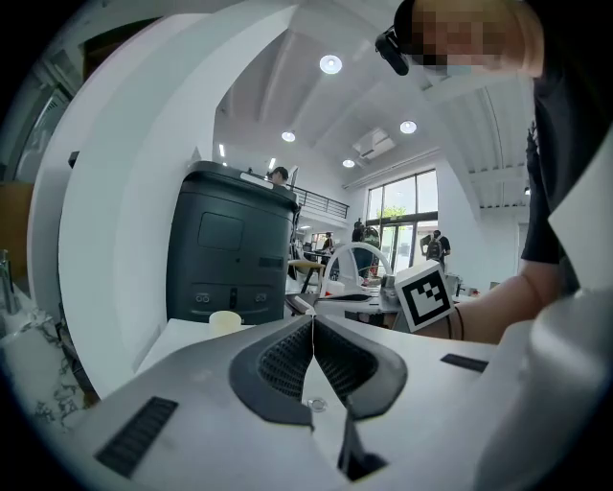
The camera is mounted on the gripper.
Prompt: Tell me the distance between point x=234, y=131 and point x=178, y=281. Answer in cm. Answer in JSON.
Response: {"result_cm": 622.4}

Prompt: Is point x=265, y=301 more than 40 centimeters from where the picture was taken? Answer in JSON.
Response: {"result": true}

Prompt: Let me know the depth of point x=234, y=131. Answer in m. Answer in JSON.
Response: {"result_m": 4.227}

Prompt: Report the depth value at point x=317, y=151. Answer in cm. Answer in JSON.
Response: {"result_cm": 566.3}

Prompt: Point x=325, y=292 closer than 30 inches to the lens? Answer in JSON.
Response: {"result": true}

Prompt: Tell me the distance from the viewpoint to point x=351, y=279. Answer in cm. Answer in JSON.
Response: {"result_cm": 113.2}

